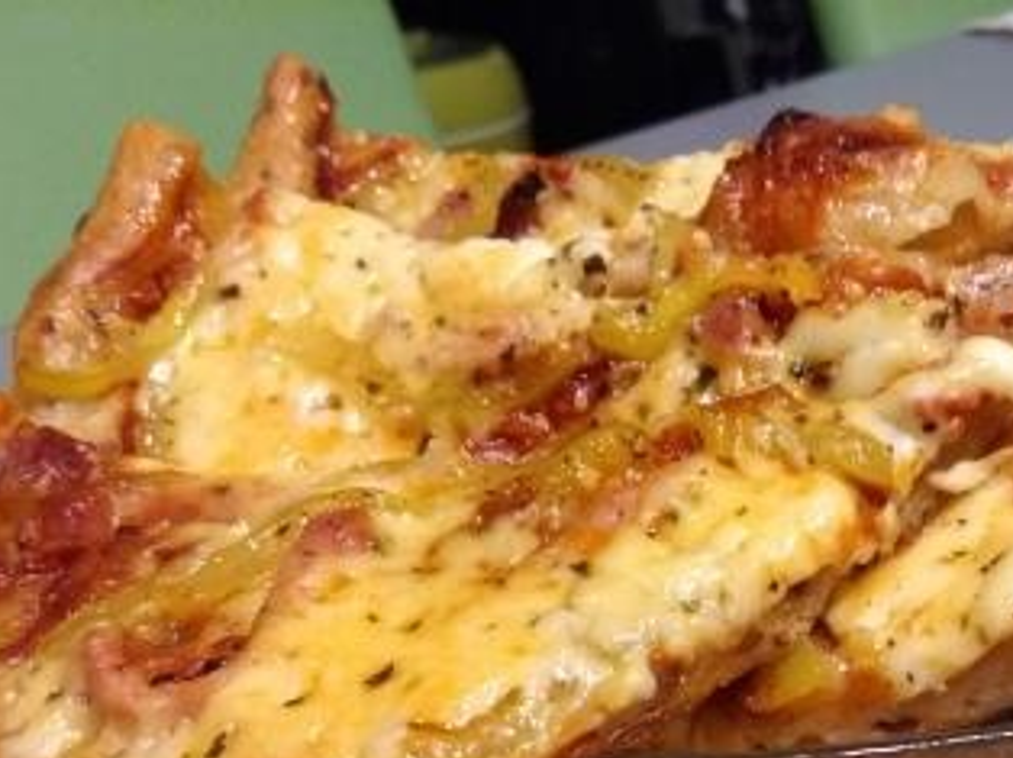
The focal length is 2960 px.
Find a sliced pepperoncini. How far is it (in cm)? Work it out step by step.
Location: (692, 298)
Edges: (591, 340), (808, 266)
Apparent span = √((808 - 591)² + (340 - 266)²) = 229 px
Physical span ≈ 4.0 cm
Distance = focal length × physical span / apparent span = 2960 × 4.0 / 229 = 51.7 cm
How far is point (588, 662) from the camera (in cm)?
44.8
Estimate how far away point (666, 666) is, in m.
0.450
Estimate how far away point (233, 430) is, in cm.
53.2
